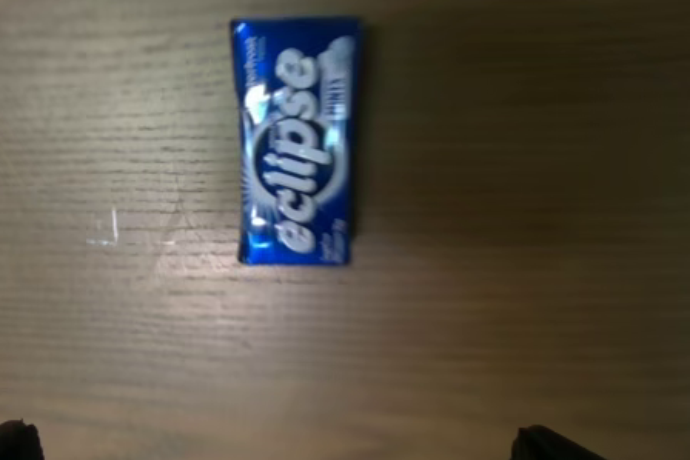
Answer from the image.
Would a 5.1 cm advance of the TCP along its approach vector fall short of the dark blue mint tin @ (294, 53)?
yes

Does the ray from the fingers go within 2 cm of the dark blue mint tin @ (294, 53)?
no

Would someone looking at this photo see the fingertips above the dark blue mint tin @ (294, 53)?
no

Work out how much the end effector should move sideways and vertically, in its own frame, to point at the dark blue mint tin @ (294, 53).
right: 0.2 cm; up: 6.1 cm

